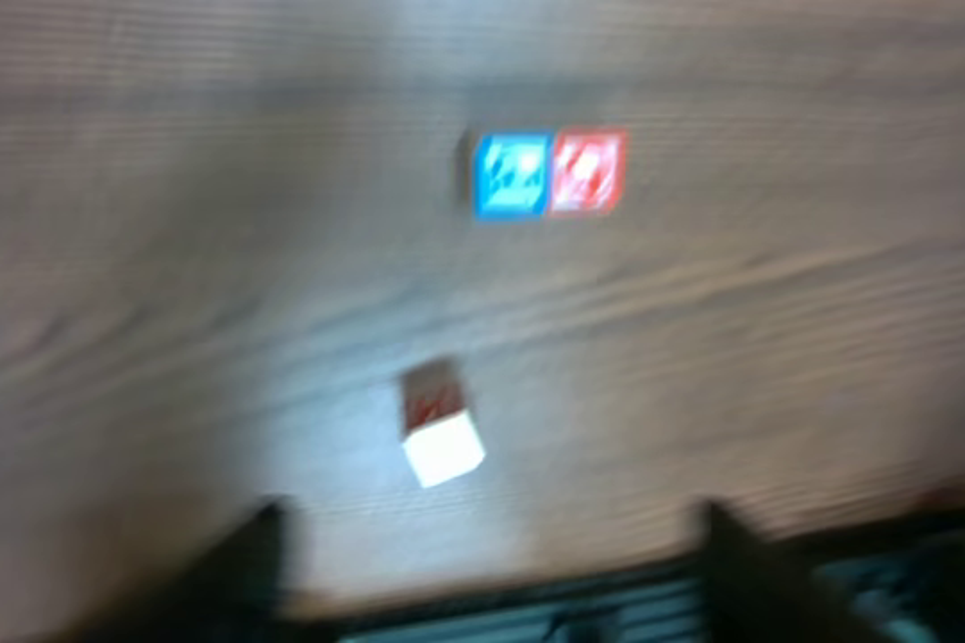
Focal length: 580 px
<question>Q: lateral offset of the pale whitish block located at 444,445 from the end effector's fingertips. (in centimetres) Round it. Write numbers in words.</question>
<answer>left two centimetres</answer>
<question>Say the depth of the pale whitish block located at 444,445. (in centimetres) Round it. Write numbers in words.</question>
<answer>twenty-seven centimetres</answer>
